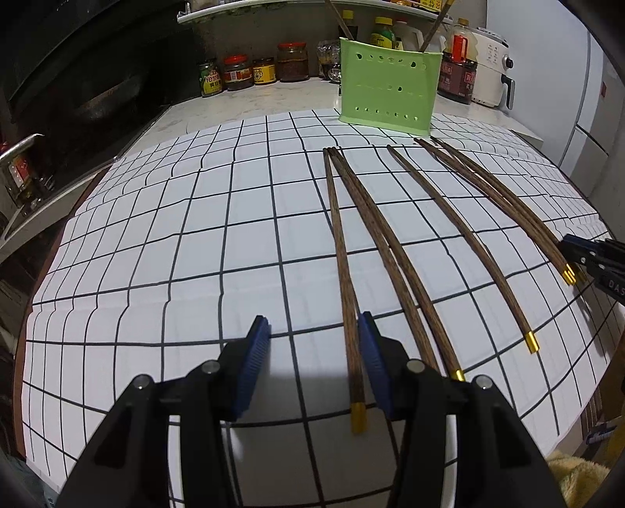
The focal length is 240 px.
Query: The spot at pixel 162,358 vs the spot at pixel 419,249: is the first one nearer the camera? (yes/no)
Result: Yes
Query: How far does the spot at pixel 258,319 lie from the point of view of this shot, in millimetres? Tell me briefly.
Result: The depth at the spot at pixel 258,319 is 121 mm.
Query: Work out how far the spot at pixel 420,202 is from the camera's viewpoint. I need it in millimetres. Answer in a sentence.
Result: From the lens, the spot at pixel 420,202 is about 193 mm away.
Query: Guess how far the spot at pixel 473,179 is from the lens. I need it in millimetres. Answer in a sentence.
Result: The z-distance from the camera to the spot at pixel 473,179 is 215 mm.
